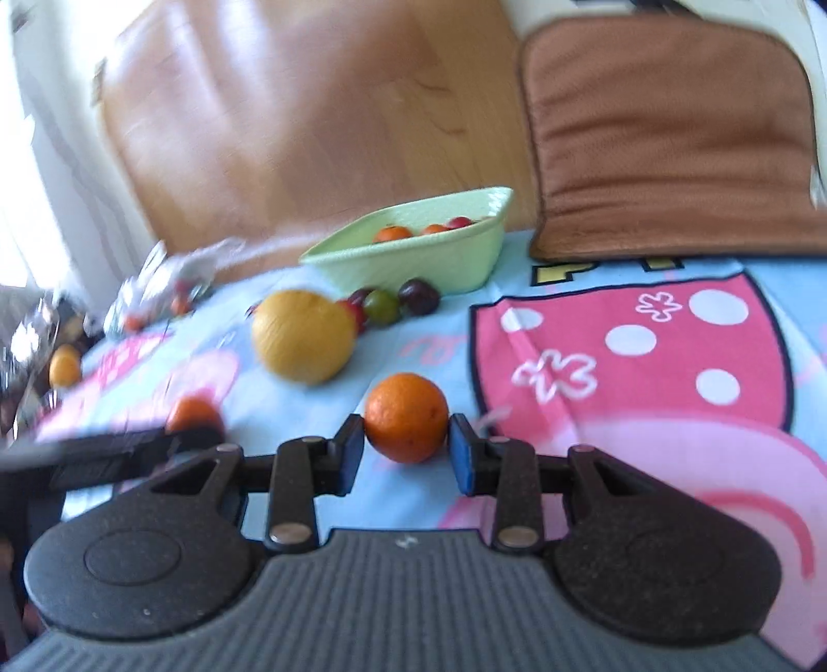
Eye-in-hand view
Query: Sliding the cartoon-print cloth @ 687,367 straight sideways out of the frame, which way is the shorter trip, right or left?
Result: right
Query: Would the part of the brown cushion @ 673,138 survive a crop that discards the left half of the image?
Result: yes
